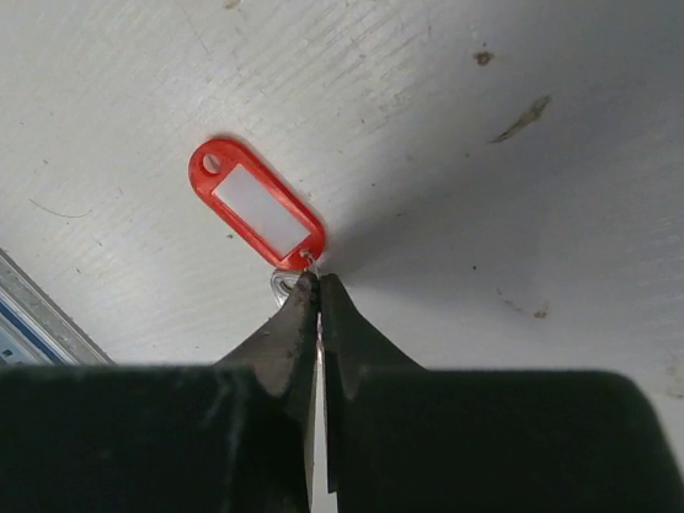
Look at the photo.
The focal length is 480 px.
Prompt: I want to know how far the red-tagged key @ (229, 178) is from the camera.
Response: 14.7 centimetres

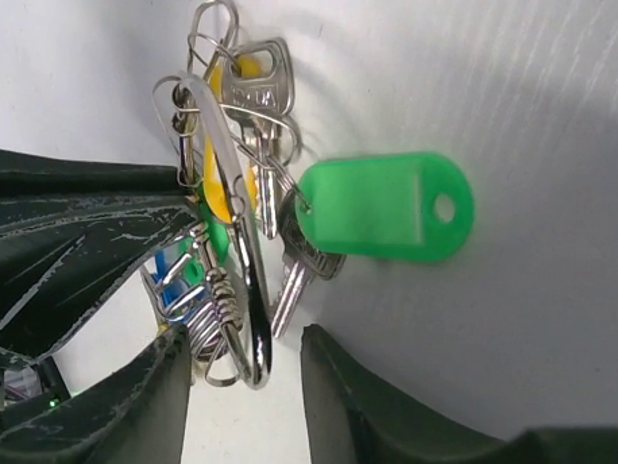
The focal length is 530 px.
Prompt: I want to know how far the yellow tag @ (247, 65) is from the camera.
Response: 14.7 centimetres

